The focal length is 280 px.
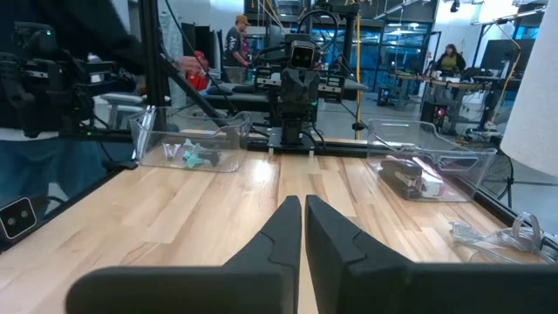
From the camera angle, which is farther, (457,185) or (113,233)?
(457,185)

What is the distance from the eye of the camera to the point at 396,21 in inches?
197.62

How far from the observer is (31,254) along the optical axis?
0.348 metres

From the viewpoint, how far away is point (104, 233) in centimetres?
39.6

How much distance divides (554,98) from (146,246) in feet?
1.484

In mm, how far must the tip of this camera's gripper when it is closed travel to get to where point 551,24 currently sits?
269

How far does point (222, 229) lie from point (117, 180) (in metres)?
0.280

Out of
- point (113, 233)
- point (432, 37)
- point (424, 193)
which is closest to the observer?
point (113, 233)

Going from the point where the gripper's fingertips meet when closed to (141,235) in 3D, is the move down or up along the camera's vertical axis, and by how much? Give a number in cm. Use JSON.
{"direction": "down", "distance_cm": 9.0}

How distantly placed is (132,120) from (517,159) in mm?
685

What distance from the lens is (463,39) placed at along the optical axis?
486.5cm

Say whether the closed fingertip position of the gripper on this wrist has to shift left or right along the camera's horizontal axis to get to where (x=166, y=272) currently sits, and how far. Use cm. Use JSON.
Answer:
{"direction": "left", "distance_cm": 2.4}

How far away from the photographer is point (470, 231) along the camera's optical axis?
41.8cm

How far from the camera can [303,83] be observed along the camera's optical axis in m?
0.553

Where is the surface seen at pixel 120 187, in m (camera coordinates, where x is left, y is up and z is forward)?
(0.292, -0.055, 0.527)

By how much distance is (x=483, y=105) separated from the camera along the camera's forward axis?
4.598 metres

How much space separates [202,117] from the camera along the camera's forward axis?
0.801m

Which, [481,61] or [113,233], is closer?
[113,233]

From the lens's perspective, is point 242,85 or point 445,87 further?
point 445,87

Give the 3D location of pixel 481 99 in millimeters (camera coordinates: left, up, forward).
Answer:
(-3510, 1005, 4794)

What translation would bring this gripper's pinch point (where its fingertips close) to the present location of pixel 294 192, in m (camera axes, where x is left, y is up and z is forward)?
(-0.023, -0.047, 0.441)

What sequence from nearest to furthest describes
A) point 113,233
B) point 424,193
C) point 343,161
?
point 113,233 → point 424,193 → point 343,161

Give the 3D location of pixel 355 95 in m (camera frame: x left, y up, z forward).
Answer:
(-0.344, 0.276, 1.237)

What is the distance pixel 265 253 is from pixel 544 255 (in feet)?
1.391

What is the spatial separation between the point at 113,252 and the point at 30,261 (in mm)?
90

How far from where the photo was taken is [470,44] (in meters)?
4.838

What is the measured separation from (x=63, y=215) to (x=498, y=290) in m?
0.535
